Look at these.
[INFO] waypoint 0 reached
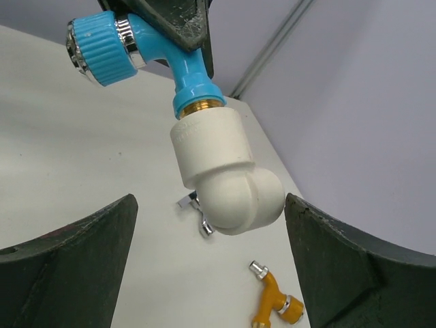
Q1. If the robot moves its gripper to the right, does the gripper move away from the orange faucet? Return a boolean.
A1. False

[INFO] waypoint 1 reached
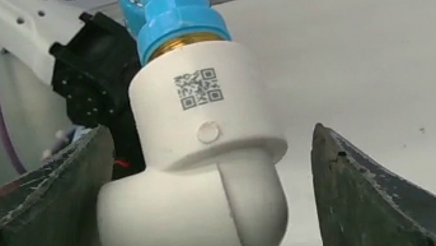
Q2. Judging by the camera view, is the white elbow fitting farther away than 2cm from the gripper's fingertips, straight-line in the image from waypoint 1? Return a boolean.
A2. True

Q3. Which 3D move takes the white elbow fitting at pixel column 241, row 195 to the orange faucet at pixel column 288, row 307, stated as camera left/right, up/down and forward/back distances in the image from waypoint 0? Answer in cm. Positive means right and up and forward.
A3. 10, -21, 30

